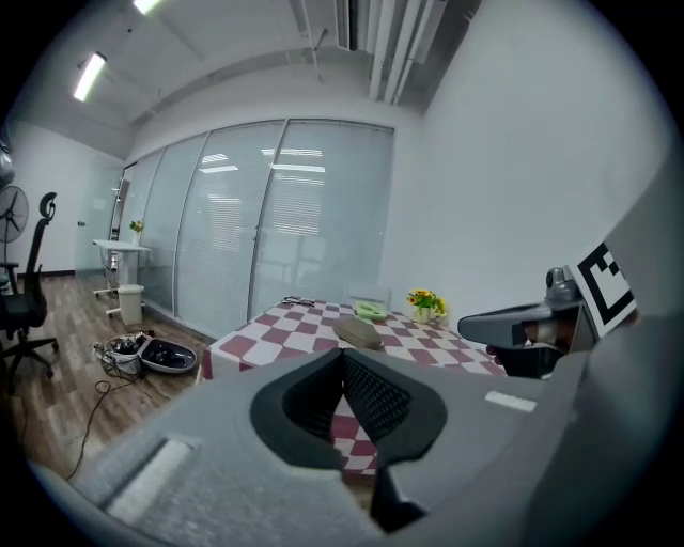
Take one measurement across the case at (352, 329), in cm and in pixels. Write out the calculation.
Actual span ~ 15.8 cm
Edges: (334, 319), (382, 346)
Span in the image = sqrt((382 - 334)**2 + (346 - 319)**2) = 55 px
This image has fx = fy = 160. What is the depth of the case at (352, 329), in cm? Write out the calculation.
Depth = focal length * actual span / span in the image = 160 * 15.8 / 55 = 46.0 cm
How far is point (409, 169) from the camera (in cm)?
122.2
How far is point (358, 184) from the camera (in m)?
1.270
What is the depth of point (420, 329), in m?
0.614
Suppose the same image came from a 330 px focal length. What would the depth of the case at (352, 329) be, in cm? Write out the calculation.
Depth = focal length * actual span / span in the image = 330 * 15.8 / 55 = 94.8 cm
